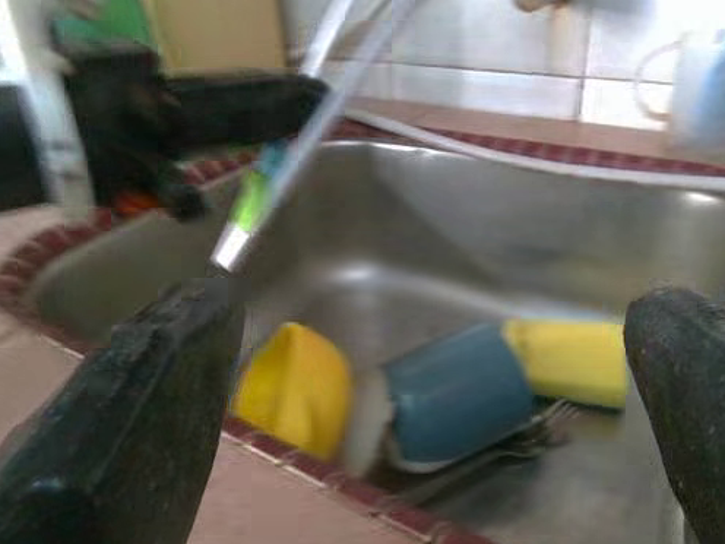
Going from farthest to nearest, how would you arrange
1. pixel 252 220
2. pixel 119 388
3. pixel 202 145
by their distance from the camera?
pixel 252 220 → pixel 202 145 → pixel 119 388

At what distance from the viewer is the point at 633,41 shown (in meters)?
0.45

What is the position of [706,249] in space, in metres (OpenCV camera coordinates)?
(0.230, -0.015, 0.382)

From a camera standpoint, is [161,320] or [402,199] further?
[402,199]

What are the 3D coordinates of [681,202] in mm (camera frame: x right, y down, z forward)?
(217, -47, 388)

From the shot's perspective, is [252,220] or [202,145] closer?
[202,145]

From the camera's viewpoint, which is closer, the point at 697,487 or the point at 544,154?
the point at 697,487

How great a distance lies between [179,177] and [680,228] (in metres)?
0.34

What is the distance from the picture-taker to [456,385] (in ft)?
1.23

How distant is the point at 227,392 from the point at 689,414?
6.8cm

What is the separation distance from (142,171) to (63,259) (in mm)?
214

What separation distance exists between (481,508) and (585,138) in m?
0.29

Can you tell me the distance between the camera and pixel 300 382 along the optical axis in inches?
13.14

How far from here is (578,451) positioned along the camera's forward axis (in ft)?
1.32

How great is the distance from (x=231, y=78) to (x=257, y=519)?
16.9 cm

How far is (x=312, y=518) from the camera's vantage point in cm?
19.1

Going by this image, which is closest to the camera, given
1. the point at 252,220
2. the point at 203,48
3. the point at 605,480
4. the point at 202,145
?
the point at 202,145

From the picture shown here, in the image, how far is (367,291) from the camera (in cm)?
57.1

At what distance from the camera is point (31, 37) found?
184 mm

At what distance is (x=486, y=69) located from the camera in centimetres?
52.8

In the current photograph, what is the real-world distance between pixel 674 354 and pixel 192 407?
67 millimetres

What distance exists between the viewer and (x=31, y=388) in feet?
0.86

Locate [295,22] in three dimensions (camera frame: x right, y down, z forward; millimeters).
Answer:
(-70, -262, 621)
